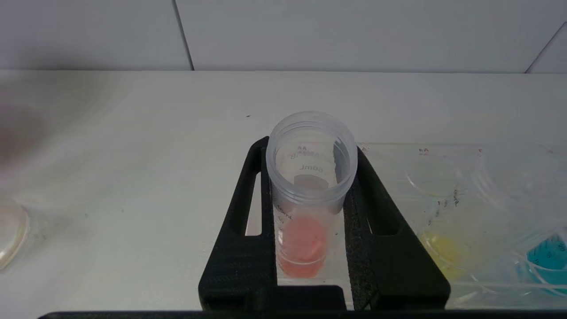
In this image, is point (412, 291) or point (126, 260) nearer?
point (412, 291)

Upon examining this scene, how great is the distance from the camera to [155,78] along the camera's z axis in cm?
34.3

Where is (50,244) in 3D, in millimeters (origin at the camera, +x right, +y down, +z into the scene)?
(-175, 66, 214)

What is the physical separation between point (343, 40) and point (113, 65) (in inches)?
11.04

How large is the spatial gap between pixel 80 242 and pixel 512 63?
479mm

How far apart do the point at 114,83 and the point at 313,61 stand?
24.0cm

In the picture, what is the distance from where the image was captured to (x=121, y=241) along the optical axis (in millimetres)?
216

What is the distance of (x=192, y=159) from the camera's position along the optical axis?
0.264m

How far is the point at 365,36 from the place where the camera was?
316 mm

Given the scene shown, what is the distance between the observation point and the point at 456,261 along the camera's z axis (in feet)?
0.665

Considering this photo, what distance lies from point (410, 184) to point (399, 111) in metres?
0.093

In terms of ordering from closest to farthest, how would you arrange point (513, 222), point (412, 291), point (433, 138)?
point (412, 291)
point (513, 222)
point (433, 138)

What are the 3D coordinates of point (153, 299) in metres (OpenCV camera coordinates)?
(-0.085, 0.095, 0.191)

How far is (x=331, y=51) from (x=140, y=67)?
0.236 metres

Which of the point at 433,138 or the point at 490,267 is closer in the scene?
the point at 490,267

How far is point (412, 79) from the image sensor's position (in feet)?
1.109

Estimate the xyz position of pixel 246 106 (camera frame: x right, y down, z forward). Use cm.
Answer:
(-3.7, -5.5, 31.0)

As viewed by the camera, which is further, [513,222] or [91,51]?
[91,51]

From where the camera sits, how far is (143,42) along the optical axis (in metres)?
0.327

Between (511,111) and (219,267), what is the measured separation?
358 mm

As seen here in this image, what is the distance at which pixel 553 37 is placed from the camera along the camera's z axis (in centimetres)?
31.3

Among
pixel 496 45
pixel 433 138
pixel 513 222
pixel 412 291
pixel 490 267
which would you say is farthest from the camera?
pixel 496 45

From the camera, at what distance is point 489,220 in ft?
0.730
